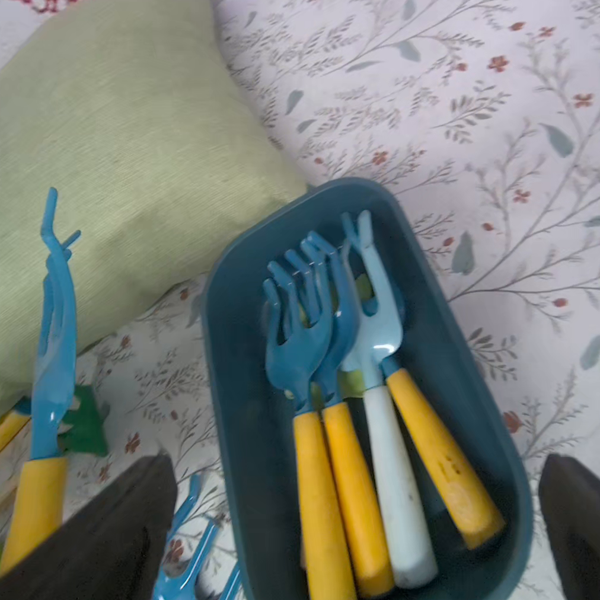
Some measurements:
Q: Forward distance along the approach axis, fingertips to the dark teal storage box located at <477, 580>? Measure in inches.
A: 1.9 inches or so.
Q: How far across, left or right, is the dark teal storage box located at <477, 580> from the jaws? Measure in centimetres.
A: Close to 6.0 centimetres to the right.
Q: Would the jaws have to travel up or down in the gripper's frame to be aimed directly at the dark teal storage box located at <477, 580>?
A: The gripper should go down.
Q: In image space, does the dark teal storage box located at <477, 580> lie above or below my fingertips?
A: In the picture, the dark teal storage box located at <477, 580> is below the fingertips.
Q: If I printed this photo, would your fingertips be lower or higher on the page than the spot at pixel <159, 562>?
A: The fingertips are higher in the photo.
